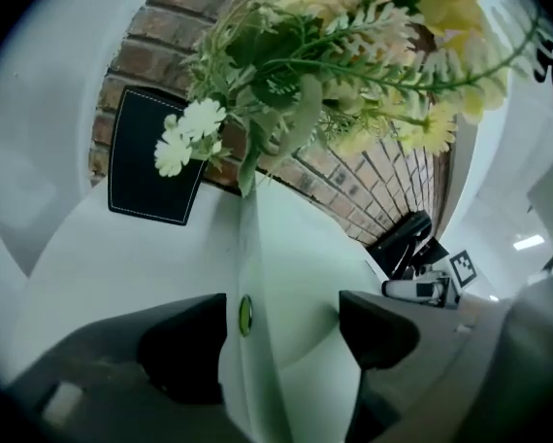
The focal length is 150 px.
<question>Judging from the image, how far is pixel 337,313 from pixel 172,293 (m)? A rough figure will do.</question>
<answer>0.13 m</answer>
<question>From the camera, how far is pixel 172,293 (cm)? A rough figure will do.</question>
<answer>10 cm</answer>
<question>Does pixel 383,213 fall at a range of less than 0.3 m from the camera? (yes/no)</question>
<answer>no</answer>
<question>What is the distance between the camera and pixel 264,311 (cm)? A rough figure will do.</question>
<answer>7 cm</answer>
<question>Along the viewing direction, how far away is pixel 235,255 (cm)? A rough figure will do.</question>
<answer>18 cm</answer>
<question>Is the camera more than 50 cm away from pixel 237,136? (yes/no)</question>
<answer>no</answer>
